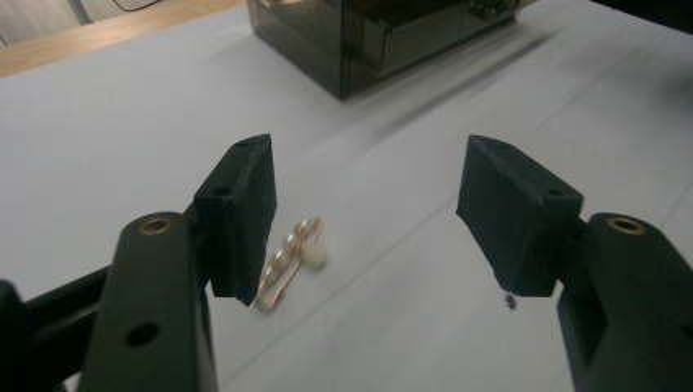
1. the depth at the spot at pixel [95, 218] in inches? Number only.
8
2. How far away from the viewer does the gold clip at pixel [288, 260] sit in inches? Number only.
7
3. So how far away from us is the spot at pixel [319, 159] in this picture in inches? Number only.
9
